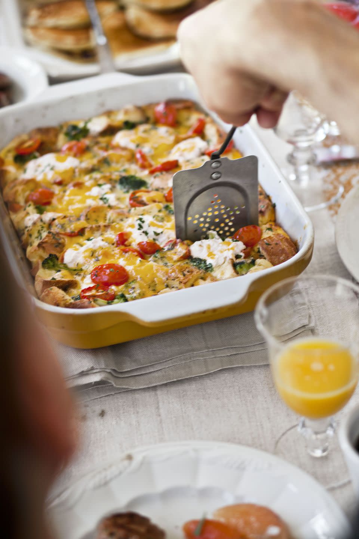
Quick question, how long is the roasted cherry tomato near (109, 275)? 0.032m
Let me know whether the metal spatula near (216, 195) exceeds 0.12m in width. nope
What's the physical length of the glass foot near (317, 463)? 0.059m
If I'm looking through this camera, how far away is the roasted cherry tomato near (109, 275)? 0.763m
